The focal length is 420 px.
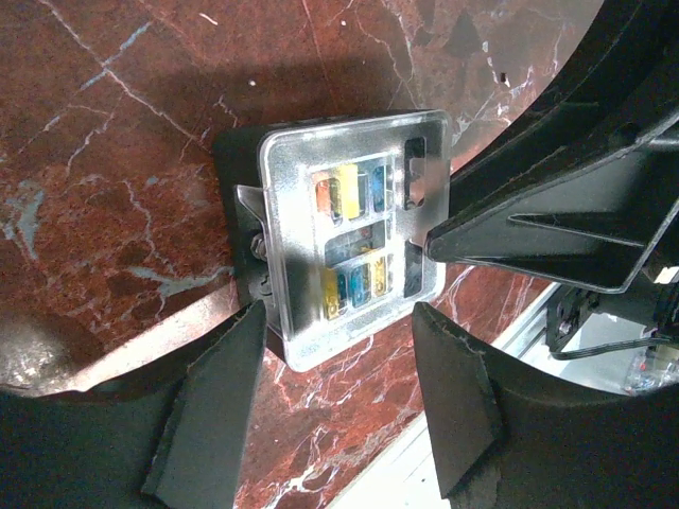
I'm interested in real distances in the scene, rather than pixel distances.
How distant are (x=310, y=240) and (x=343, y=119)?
0.044 meters

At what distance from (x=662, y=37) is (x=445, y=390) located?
14.9 centimetres

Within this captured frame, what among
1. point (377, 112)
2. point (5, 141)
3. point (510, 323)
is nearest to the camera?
point (5, 141)

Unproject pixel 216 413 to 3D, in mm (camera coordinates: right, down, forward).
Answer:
(-27, 35, 91)

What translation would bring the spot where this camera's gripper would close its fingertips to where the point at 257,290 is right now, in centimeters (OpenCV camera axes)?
(-2.4, -0.5, 0.2)

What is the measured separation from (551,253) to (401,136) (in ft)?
0.260

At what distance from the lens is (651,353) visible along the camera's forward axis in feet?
2.330

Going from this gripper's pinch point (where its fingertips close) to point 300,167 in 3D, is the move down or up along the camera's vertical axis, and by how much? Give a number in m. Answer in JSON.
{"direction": "up", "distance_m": 0.045}

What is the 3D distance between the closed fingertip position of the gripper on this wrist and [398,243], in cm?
4.0

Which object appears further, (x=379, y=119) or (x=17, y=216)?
(x=379, y=119)

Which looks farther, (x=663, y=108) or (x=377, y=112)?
(x=377, y=112)

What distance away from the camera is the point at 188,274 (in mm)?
150

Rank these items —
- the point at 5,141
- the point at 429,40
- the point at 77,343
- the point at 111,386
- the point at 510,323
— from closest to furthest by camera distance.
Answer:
1. the point at 111,386
2. the point at 5,141
3. the point at 77,343
4. the point at 429,40
5. the point at 510,323

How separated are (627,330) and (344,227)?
467 mm

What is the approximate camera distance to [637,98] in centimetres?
13.3

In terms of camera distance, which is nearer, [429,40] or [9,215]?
[9,215]

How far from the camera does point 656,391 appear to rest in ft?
0.129

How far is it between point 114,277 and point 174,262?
0.78 inches

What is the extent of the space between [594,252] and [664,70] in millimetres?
69

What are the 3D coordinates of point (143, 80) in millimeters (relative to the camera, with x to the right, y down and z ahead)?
(-60, -53, 125)

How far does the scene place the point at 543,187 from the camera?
147mm

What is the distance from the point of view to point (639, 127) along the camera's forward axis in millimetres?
128

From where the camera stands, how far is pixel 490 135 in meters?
0.251

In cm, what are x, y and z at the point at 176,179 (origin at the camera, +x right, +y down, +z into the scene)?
(-5.5, -2.6, 13.9)

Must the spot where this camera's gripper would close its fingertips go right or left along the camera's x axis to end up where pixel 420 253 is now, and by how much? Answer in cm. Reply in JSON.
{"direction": "right", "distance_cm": 4.0}

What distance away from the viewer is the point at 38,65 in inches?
4.26

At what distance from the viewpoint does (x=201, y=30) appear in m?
0.131
